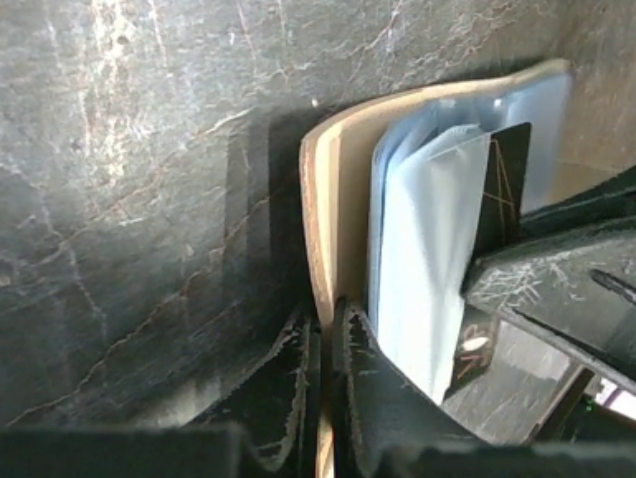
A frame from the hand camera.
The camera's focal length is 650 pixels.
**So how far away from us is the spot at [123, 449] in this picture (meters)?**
Approximately 0.03 m.

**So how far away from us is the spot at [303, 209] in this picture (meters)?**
Approximately 0.13 m.

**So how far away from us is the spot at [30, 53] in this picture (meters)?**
Approximately 0.08 m.

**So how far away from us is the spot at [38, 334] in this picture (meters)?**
Approximately 0.10 m.

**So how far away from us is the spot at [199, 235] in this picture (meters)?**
Approximately 0.12 m.

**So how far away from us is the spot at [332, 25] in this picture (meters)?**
Approximately 0.13 m.

